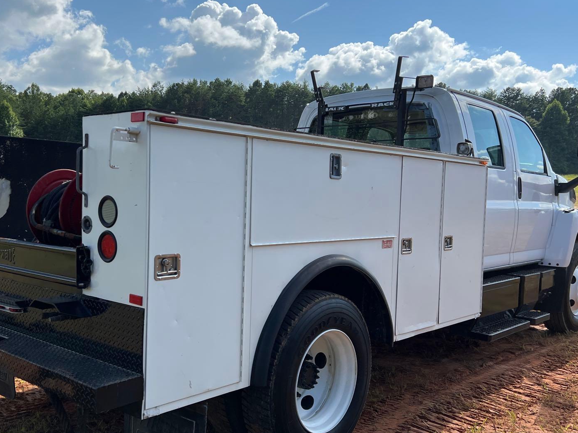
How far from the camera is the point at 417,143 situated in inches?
213

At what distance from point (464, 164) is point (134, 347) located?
3.16 m

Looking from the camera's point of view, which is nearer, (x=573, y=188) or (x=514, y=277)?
(x=514, y=277)

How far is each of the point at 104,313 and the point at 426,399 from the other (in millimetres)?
3028

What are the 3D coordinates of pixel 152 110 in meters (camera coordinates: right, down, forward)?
(-0.56, -0.44, 2.38)

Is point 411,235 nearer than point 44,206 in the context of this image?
No

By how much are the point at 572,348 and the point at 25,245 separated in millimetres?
5715

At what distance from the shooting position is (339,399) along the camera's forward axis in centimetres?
362

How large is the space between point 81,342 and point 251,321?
2.78 feet

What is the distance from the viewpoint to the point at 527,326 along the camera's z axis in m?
5.72

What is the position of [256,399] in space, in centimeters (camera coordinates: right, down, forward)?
(-17, 96, 301)

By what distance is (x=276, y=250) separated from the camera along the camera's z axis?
305cm

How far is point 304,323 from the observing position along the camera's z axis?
10.3 ft

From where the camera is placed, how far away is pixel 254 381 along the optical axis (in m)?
2.92

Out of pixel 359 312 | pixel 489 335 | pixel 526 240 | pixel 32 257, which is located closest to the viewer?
pixel 32 257

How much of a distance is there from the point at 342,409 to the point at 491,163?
2997mm

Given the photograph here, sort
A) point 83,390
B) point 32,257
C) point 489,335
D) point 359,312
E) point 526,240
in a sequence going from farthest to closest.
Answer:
point 526,240
point 489,335
point 359,312
point 32,257
point 83,390

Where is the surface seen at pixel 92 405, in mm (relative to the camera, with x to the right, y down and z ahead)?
(-811, 780, 2332)

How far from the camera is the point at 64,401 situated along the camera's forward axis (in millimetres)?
4006

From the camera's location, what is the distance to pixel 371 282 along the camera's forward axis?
3.72 m

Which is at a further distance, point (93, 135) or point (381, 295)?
point (381, 295)

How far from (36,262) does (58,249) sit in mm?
247

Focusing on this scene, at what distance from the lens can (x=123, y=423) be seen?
3847 mm
